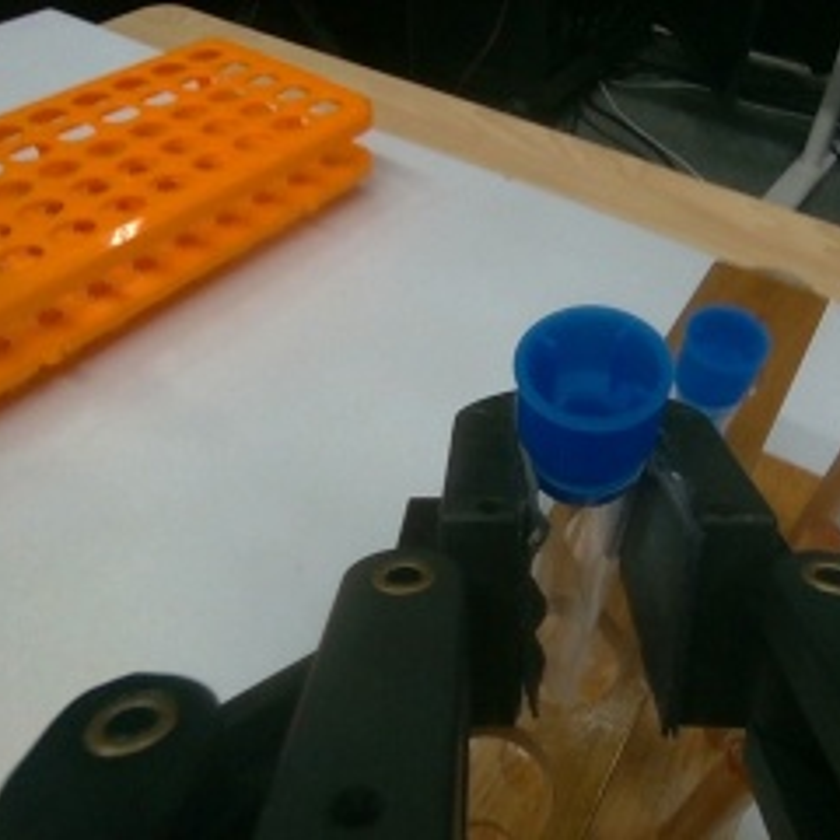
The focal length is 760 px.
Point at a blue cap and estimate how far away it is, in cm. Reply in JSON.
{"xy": [726, 348], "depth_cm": 14.4}
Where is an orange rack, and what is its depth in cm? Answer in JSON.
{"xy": [54, 215], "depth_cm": 30.4}
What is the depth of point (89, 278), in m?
0.29
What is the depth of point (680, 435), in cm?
9.2
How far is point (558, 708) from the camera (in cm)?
12.3
